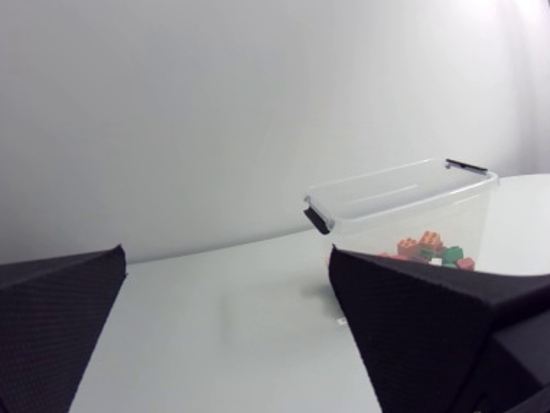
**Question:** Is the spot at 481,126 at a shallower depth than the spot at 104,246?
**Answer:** nope

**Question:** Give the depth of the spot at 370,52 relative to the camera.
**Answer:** 0.752 m

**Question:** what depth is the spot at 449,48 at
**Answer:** 0.792 m

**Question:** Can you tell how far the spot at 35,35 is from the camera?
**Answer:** 0.566 m

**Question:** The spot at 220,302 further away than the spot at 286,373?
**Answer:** yep

